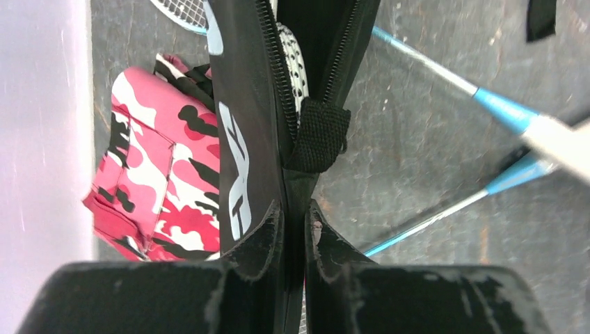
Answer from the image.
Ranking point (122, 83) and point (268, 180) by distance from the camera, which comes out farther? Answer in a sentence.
The more distant is point (122, 83).

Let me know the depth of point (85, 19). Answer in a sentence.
That's 410 millimeters.

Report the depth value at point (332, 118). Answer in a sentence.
It's 131 millimeters away.

